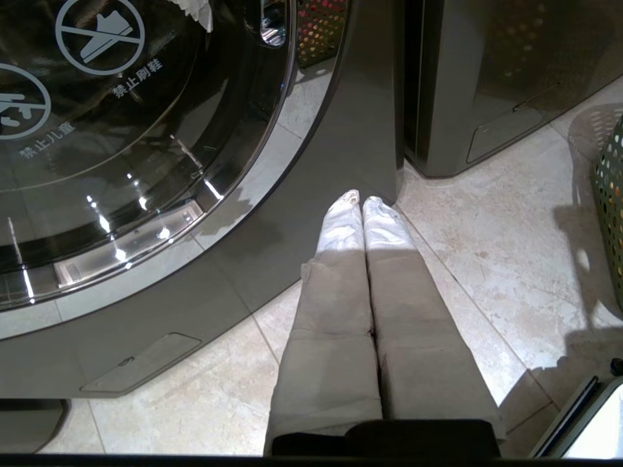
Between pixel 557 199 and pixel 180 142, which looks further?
pixel 557 199

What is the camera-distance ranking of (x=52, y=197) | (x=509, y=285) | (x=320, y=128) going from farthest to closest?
1. (x=509, y=285)
2. (x=320, y=128)
3. (x=52, y=197)

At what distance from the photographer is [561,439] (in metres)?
0.426

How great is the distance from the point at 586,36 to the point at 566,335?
0.467 metres

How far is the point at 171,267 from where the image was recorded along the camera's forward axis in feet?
1.580

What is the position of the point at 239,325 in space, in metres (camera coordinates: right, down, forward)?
(-0.136, 0.176, 0.800)

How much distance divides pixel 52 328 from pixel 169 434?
39.9 centimetres

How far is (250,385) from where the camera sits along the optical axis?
0.759 metres

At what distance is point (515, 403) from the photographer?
25.86 inches

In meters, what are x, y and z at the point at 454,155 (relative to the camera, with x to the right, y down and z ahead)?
(0.249, -0.136, 0.723)

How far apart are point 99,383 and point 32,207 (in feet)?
1.328

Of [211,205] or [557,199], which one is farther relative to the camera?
[557,199]

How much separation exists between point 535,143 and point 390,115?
0.426m

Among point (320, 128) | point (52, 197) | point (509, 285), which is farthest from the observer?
point (509, 285)

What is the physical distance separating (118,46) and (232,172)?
17.2 cm

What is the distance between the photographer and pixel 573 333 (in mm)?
675

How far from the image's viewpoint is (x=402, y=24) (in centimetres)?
44.0

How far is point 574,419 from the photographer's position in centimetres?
43.9

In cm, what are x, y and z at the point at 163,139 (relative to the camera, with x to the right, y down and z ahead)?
(-12.8, -8.2, 36.6)

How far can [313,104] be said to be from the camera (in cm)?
43.2

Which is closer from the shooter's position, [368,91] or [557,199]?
[368,91]

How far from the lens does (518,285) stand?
2.367ft

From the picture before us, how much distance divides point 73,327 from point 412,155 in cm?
61.1
